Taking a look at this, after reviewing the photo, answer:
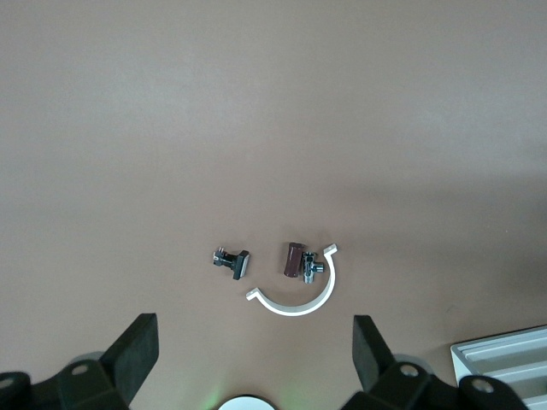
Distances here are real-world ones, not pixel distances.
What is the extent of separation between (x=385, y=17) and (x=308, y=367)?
679 mm

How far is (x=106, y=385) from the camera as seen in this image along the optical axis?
0.311 ft

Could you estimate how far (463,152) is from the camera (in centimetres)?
59.3

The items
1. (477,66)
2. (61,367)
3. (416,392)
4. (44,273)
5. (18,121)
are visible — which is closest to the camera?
(416,392)

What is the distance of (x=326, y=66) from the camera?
0.568 m

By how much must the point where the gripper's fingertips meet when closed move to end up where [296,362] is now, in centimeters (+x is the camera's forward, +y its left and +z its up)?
(52.6, -5.2, -26.0)

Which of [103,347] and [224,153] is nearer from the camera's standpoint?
[224,153]

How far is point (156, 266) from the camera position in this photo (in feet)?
2.142

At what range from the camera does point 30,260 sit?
65.6 centimetres

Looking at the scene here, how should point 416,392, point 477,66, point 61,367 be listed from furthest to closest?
point 61,367 → point 477,66 → point 416,392

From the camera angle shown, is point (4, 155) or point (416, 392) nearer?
point (416, 392)

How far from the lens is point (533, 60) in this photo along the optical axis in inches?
21.99

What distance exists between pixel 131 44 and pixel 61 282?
480 millimetres

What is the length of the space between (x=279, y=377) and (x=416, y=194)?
0.468 meters

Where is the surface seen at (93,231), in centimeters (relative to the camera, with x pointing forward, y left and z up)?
(64.1, 35.5, -4.4)

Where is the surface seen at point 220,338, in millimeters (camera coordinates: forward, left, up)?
(683, 116, -269)

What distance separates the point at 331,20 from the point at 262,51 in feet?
0.412

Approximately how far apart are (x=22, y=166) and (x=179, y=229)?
0.316m

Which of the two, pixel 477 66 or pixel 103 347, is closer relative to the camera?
pixel 477 66

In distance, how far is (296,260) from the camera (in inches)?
24.32

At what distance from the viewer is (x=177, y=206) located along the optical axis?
0.627m

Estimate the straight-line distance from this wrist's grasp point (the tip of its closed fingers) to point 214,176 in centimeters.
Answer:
47.7

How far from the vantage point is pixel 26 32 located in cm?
56.9

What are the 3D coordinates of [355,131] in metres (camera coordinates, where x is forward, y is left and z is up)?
(0.590, -0.141, 0.138)

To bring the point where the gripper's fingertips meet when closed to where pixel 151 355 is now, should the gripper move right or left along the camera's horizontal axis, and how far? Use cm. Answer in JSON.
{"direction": "left", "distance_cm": 4.4}

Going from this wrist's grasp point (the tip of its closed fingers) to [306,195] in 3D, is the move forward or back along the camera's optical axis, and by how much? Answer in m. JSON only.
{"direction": "forward", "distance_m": 0.452}

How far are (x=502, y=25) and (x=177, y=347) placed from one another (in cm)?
84.6
